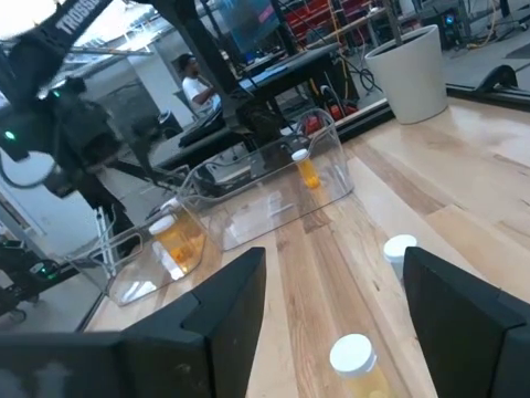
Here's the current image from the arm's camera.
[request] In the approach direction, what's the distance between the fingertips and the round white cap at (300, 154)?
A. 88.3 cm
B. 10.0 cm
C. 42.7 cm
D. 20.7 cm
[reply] C
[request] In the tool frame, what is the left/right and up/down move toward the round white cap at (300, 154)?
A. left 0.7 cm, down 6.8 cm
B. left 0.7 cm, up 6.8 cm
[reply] A
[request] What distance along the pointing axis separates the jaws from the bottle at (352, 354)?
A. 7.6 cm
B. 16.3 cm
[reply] A
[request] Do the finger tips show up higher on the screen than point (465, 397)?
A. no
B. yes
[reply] B
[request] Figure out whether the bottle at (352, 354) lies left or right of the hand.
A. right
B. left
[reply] A
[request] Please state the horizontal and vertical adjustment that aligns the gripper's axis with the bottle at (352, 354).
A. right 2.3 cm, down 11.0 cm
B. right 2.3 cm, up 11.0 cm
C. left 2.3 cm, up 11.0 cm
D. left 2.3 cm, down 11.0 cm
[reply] A
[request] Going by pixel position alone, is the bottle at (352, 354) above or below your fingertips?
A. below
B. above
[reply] A
